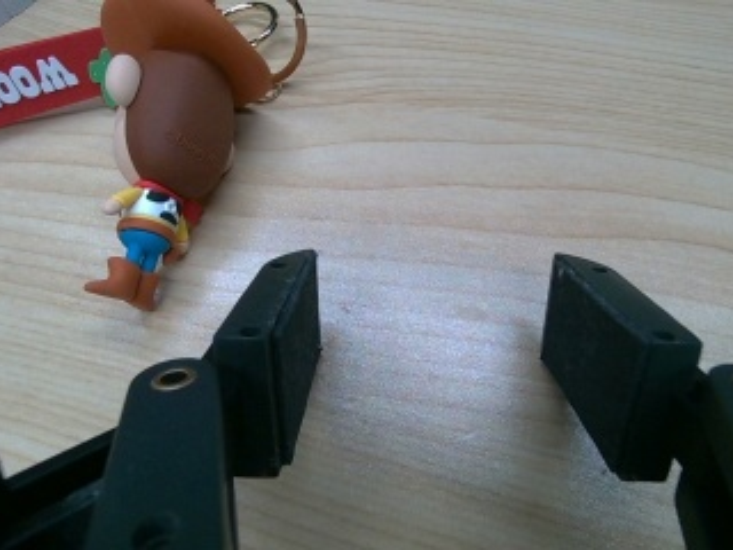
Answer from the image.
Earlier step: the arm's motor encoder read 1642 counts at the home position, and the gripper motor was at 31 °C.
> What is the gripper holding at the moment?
The gripper isn't holding anything; its jaws are open with only bare tabletop between them.
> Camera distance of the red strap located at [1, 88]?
It's roughly 5.3 inches from the lens.
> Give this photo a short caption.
Cowboy keychain beside an open robot gripper
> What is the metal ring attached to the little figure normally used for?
It is normally used for holding keys or clipping the figure onto something like a bag.
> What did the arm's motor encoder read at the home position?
The motor encoder read 1642 counts at the home position.
